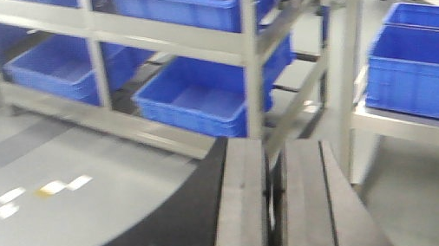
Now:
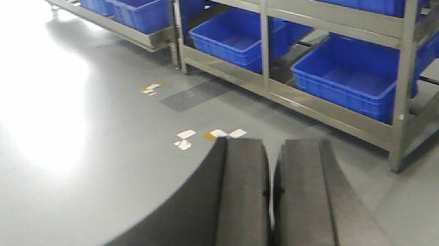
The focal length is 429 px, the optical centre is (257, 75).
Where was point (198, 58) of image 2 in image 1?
[22, 95]
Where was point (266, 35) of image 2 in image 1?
[100, 63]
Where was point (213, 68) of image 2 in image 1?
[44, 105]
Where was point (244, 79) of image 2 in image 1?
[82, 114]
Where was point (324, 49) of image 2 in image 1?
[172, 70]
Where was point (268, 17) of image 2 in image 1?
[98, 42]
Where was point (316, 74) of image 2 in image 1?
[163, 100]
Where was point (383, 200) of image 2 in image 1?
hidden
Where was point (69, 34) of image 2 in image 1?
out of view
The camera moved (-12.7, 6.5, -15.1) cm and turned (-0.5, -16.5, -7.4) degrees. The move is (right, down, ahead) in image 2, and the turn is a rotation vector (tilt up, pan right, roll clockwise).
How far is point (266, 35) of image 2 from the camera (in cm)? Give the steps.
Match in image 1: (100, 63)
Lens distortion: small
With the camera's turn undone = (100, 63) rotated by (0.5, 16.5, 7.4) degrees = (233, 49)
Parallax in x = 233 - 266 = -33 px
Pixels from centre = 233 - 257 = -24 px
Depth = (focal length × move right - pixels from centre × move ahead) / parallax = (429 × (-12.7) - (-24) × (-15.1)) / (-33) = (-5448.3 - 362.4) / (-33) = -5810.7 / (-33) = 176.1 cm
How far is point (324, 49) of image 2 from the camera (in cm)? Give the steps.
Match in image 1: (172, 70)
Lens distortion: small
With the camera's turn undone = (172, 70) rotated by (0.5, 16.5, 7.4) degrees = (298, 64)
Parallax in x = 298 - 324 = -26 px
Pixels from centre = 298 - 257 = 41 px
Depth = (focal length × move right - pixels from centre × move ahead) / parallax = (429 × (-12.7) - 41 × (-15.1)) / (-26) = (-5448.3 - (-619.1)) / (-26) = -4829.2 / (-26) = 185.7 cm
